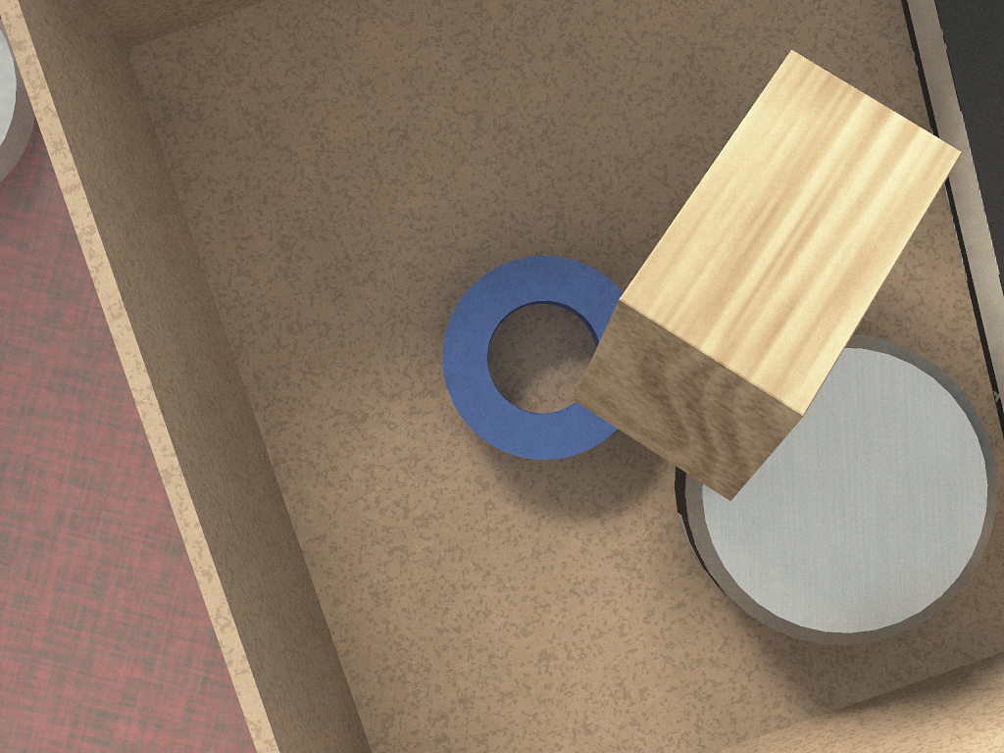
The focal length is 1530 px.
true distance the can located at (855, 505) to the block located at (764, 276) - 9.3cm
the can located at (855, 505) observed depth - 41.3cm
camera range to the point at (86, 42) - 39.1cm
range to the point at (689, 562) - 44.8cm
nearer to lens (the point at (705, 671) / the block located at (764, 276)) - the block located at (764, 276)
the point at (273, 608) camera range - 37.7cm
